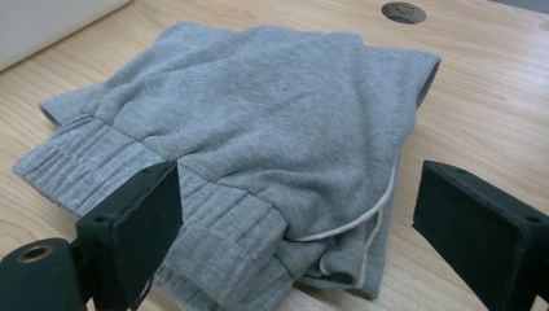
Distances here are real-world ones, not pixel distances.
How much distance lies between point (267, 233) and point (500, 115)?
22.2 centimetres

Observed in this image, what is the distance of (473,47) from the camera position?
0.278 m

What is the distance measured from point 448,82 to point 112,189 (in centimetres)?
26.8

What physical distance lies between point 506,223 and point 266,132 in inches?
4.10

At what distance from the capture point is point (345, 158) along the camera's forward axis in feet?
0.458

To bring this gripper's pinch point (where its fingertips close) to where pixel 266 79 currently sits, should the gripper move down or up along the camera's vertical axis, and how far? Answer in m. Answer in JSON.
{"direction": "up", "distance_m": 0.050}

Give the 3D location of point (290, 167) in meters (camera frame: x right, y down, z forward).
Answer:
(0.008, 0.006, 0.132)

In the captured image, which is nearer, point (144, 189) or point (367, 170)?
point (144, 189)

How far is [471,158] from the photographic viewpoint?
0.646 ft

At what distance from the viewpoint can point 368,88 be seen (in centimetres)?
15.4

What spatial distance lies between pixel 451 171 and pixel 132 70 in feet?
0.699

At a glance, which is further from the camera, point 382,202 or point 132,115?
point 132,115

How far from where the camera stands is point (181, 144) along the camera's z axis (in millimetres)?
141

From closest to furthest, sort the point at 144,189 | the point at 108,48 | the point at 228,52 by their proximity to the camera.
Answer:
the point at 144,189
the point at 228,52
the point at 108,48

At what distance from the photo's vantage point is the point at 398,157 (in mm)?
138

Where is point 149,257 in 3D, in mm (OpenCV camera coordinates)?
(-32, 26, 72)

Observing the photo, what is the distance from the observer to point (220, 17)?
11.97 inches

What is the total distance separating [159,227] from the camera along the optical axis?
77 mm

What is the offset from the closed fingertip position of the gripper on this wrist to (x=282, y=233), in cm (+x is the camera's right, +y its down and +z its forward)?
(-0.5, 2.7, 0.6)

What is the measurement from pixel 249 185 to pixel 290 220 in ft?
0.077

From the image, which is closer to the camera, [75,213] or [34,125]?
[75,213]

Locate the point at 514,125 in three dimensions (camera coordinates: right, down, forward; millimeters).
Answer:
(187, -23, 216)

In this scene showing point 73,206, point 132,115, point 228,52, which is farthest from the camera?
point 228,52

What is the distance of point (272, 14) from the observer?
0.308 meters

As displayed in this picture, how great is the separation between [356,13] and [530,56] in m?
0.172

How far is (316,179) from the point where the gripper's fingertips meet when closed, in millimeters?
20

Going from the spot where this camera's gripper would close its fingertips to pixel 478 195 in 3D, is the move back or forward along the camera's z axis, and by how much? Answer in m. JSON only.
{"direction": "back", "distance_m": 0.043}
